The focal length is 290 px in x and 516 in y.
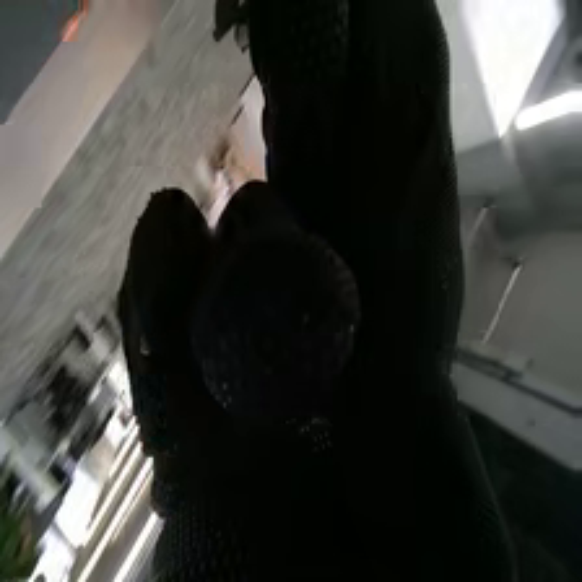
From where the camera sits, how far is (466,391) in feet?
7.06

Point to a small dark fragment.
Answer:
(232, 16)
